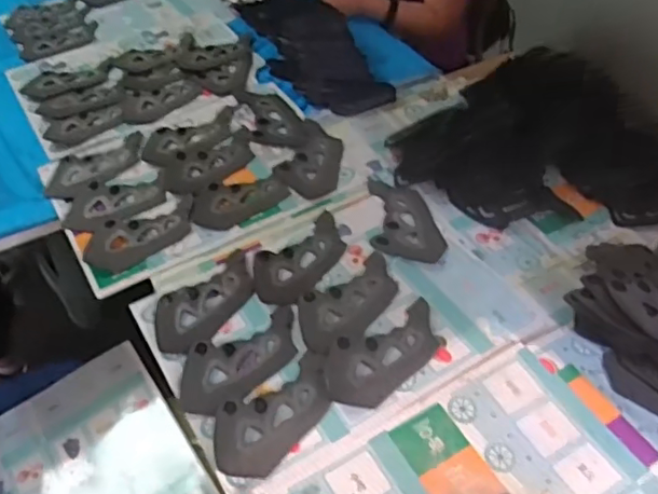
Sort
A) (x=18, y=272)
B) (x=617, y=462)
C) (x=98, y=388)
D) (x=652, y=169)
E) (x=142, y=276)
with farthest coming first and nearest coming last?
(x=18, y=272) > (x=98, y=388) > (x=652, y=169) > (x=142, y=276) > (x=617, y=462)

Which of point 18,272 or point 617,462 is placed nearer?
point 617,462

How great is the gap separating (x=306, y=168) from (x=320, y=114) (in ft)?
0.634

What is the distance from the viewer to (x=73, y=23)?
1779 millimetres

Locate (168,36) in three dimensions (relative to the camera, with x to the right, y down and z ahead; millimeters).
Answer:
(-426, -561, 1708)

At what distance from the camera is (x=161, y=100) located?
1.477 metres

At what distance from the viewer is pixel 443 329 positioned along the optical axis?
1.003 meters

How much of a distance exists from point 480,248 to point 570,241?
157 millimetres

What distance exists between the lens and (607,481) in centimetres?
82.9

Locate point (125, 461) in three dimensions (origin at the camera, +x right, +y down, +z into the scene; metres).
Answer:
(-0.400, 0.421, 1.260)

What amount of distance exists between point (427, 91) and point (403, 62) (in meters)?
0.134

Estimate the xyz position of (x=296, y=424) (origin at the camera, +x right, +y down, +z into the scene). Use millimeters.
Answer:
(-46, 246, 888)

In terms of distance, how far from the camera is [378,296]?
1.050m

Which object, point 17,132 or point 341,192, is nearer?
point 341,192

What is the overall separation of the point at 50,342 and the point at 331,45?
4.394ft

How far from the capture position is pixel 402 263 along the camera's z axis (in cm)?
109.8

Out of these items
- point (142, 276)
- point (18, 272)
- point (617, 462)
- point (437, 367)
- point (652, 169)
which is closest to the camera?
point (617, 462)

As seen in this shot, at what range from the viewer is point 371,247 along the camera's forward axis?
1132 millimetres

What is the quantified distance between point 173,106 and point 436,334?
83.8cm

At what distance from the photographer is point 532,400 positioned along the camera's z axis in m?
0.905

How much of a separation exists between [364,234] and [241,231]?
0.737ft

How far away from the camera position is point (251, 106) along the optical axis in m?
1.447

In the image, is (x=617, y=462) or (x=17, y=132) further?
(x=17, y=132)
